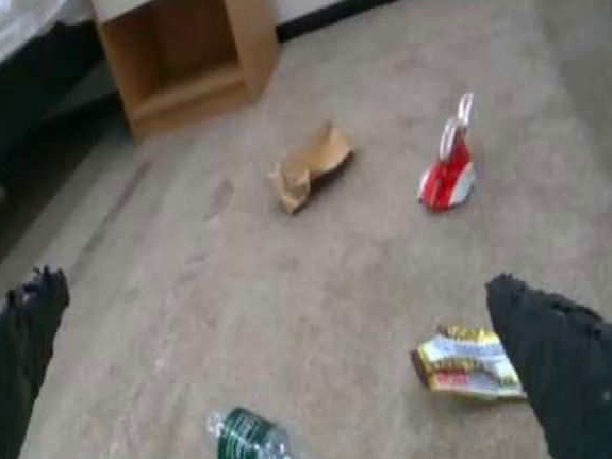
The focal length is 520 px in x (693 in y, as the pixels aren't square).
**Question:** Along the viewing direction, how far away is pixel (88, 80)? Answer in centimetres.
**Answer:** ~192.5 cm.

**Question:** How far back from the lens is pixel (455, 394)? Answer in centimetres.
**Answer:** ~56.9 cm.

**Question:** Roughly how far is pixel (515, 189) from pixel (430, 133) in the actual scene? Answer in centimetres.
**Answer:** ~23.5 cm.

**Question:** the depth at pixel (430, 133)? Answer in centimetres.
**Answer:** ~100.6 cm.

